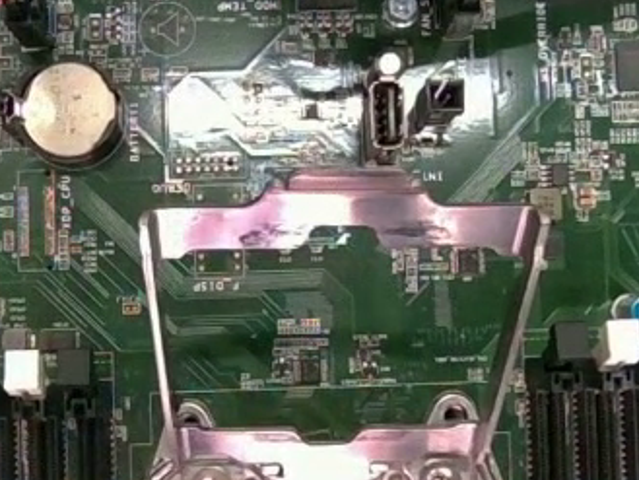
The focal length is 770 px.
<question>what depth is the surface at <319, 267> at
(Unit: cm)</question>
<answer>Approximately 16.6 centimeters.</answer>
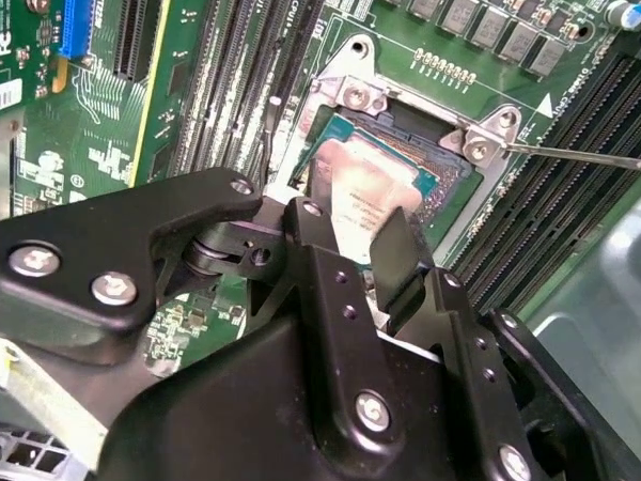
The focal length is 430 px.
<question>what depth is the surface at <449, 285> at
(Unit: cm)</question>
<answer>Approximately 11.6 centimeters.</answer>
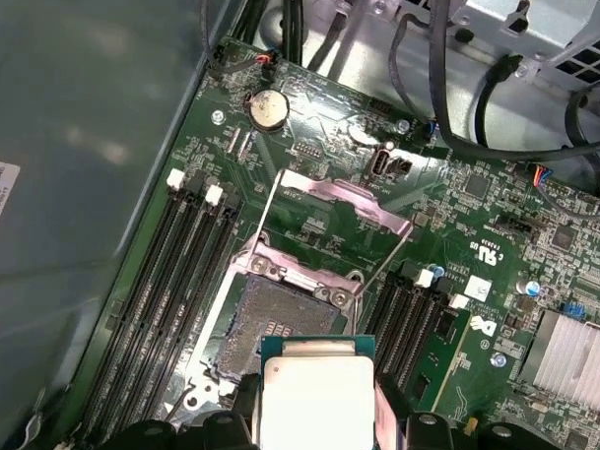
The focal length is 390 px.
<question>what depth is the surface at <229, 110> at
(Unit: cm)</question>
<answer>Approximately 21.2 centimeters.</answer>
